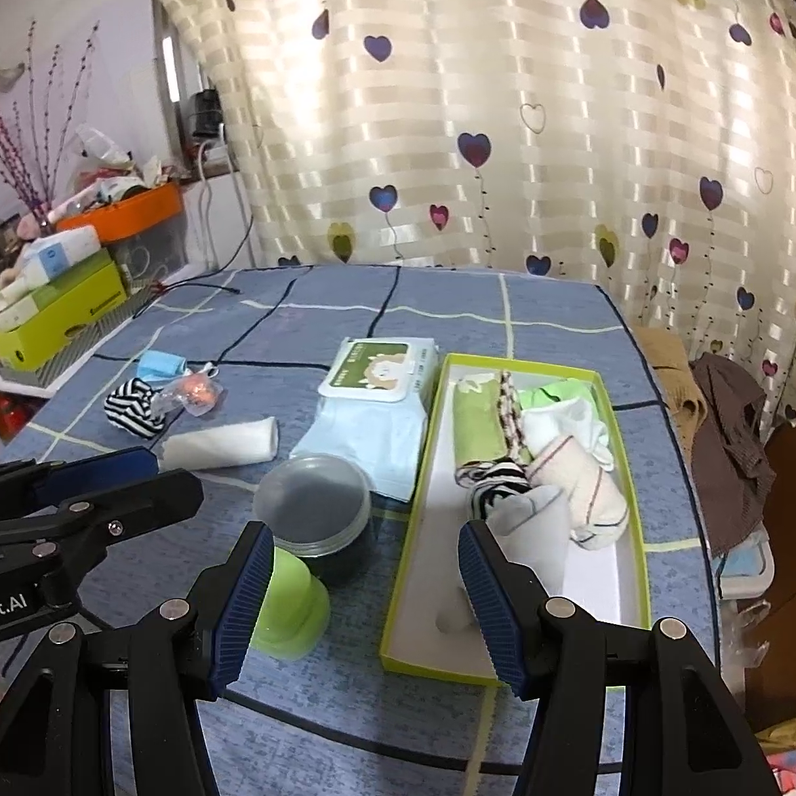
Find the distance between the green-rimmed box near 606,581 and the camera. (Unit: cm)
22.1
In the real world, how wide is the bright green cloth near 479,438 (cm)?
3.6
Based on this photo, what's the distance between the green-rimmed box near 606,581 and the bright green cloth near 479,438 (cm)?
14.1
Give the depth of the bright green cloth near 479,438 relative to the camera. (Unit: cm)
29.1
